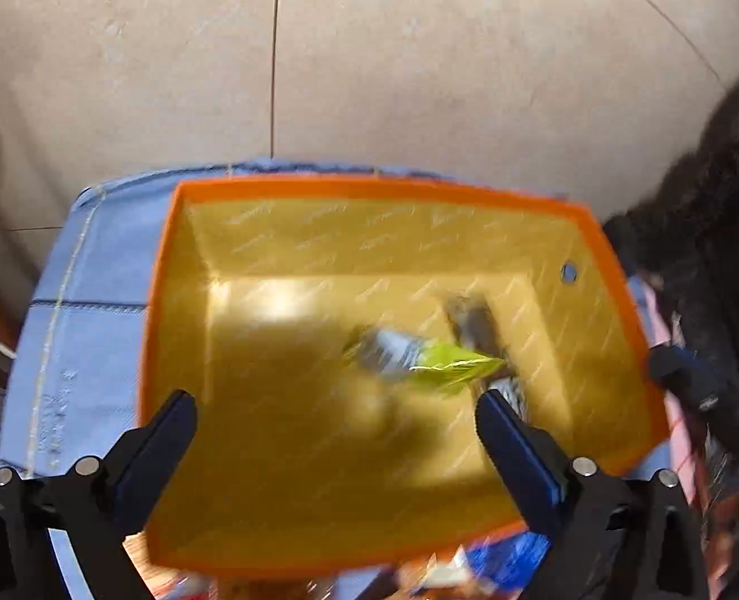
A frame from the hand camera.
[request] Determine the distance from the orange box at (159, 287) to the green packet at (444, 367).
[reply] 0.199 m
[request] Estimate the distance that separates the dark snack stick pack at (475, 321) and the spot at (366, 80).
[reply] 0.226 m
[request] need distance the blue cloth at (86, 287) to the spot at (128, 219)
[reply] 0.085 m
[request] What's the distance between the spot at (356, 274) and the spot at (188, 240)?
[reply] 0.147 m
